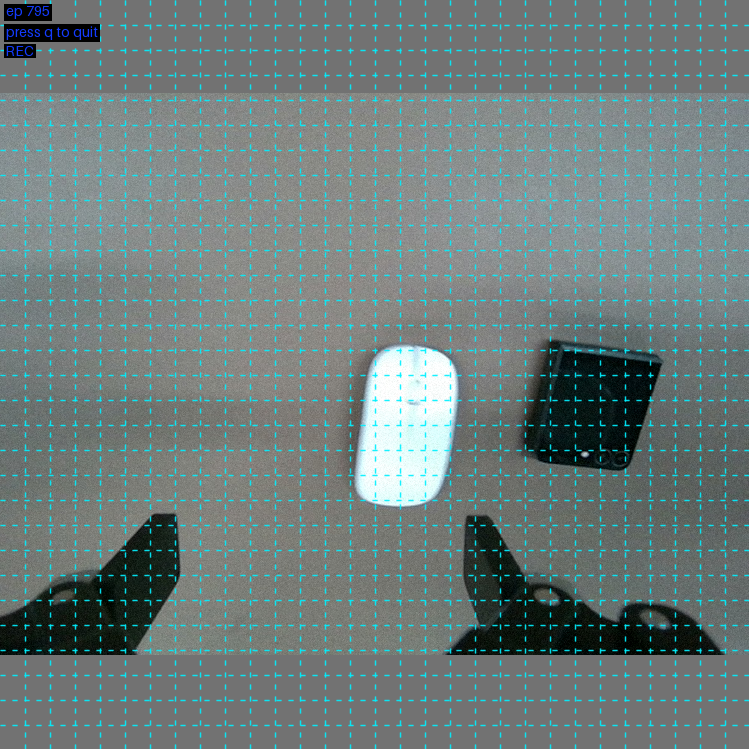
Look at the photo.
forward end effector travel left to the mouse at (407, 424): 14.2 cm
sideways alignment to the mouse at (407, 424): 4.5 cm to the right
